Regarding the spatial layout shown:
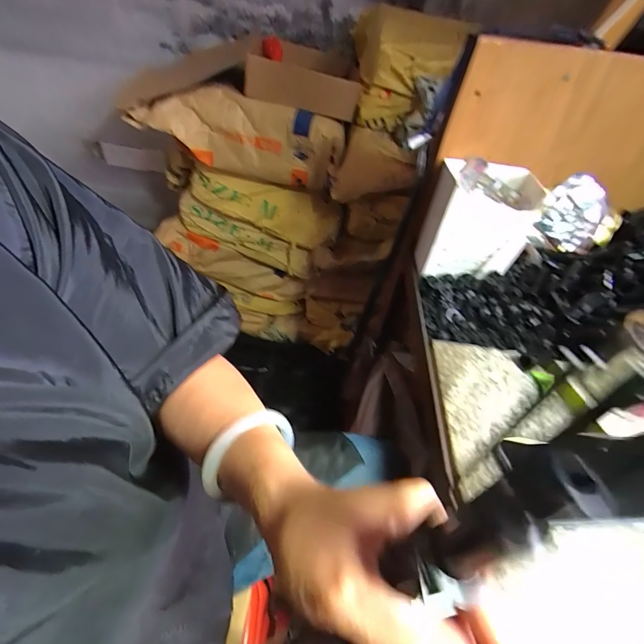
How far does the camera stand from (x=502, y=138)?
48.7 cm

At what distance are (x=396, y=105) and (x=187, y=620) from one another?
1.03 metres

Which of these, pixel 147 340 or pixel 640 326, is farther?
pixel 640 326

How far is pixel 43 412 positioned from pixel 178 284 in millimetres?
141

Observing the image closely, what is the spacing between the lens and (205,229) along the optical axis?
1.17m

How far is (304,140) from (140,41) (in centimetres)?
88.8

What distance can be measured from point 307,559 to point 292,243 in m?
1.01

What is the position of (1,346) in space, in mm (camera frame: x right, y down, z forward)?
(-143, 11, 156)

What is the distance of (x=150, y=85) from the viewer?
1318 mm

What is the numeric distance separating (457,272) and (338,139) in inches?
21.83

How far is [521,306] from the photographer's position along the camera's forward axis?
46.7cm

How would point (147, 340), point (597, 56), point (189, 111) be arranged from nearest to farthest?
point (147, 340) < point (597, 56) < point (189, 111)

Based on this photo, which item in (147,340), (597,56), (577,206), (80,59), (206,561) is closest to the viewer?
(147,340)

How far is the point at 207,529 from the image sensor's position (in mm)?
346

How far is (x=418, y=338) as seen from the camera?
741mm

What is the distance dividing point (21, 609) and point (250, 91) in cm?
98.7

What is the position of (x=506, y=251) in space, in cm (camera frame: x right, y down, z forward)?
(26.2, -10.1, 49.9)

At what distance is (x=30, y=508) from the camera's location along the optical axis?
0.16 meters

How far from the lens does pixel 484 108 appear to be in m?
0.45

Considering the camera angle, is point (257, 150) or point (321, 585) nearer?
point (321, 585)

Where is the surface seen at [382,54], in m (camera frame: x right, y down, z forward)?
(0.151, -0.670, 0.878)

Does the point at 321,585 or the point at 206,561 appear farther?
the point at 206,561

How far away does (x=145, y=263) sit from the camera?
268 millimetres
